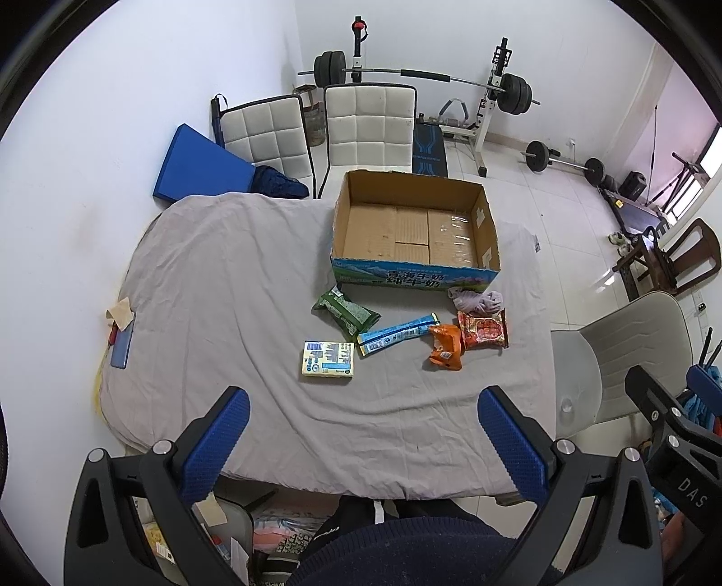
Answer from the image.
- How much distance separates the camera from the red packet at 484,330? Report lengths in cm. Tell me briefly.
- The red packet at 484,330 sits 45.1 centimeters from the camera.
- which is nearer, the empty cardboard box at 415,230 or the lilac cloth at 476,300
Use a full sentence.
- Between the empty cardboard box at 415,230 and the lilac cloth at 476,300, the one more in the foreground is the lilac cloth.
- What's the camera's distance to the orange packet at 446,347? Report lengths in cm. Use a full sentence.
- The orange packet at 446,347 has a depth from the camera of 44.2 centimeters.
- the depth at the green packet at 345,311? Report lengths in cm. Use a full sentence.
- From the lens, the green packet at 345,311 is about 46.4 centimeters away.
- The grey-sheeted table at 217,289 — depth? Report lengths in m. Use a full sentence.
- From the viewpoint of this photo, the grey-sheeted table at 217,289 is 0.491 meters away.
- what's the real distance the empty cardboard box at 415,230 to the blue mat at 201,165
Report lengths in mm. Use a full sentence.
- The Euclidean distance from the empty cardboard box at 415,230 to the blue mat at 201,165 measures 729 millimeters.
